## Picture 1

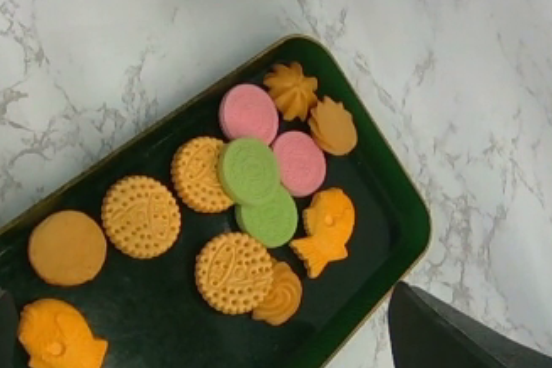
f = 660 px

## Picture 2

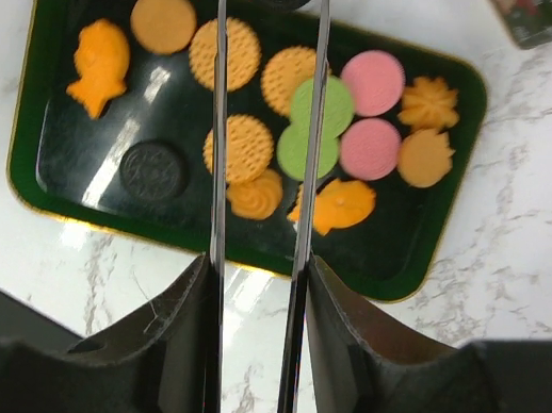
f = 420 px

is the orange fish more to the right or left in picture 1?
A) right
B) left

B

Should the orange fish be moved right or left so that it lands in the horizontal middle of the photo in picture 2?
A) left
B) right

B

